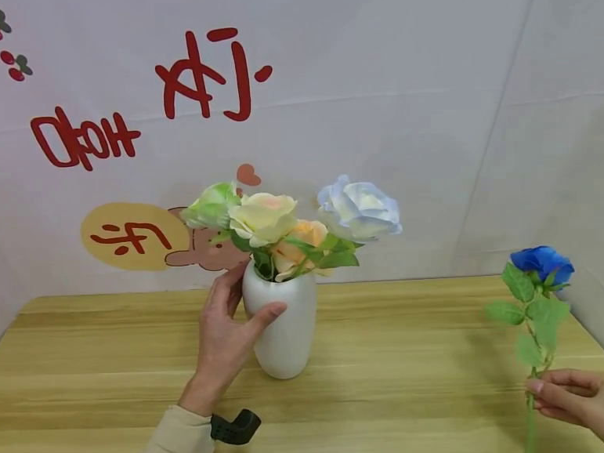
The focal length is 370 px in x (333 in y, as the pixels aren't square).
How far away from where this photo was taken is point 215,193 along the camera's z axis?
396mm

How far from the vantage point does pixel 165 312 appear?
65.9 centimetres

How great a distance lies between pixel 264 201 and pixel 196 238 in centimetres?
28.9

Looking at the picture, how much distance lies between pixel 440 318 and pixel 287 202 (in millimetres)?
438

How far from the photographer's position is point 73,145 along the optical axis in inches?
18.58

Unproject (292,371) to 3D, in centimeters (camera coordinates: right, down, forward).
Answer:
(-1.4, 24.0, 54.1)

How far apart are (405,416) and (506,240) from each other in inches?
15.63

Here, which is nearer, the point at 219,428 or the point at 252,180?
the point at 219,428

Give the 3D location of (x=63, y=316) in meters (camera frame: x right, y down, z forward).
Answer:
(-0.445, 0.186, 0.632)

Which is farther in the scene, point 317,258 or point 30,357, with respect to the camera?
point 30,357

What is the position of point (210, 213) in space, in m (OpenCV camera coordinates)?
(-0.099, -0.016, 0.390)

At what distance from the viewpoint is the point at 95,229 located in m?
0.583

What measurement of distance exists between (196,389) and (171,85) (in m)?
0.401

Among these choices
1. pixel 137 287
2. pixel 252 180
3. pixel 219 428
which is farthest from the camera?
pixel 137 287

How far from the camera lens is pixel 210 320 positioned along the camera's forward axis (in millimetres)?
398

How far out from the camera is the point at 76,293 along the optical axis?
0.656m

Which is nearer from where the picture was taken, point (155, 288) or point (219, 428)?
point (219, 428)

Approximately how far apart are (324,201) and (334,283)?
42.8 cm

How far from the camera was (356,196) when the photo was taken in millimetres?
335

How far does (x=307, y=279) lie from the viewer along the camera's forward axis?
431 mm

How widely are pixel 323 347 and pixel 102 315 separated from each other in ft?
1.346

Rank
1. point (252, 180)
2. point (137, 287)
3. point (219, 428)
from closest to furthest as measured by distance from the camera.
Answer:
1. point (219, 428)
2. point (252, 180)
3. point (137, 287)

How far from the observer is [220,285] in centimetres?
42.0
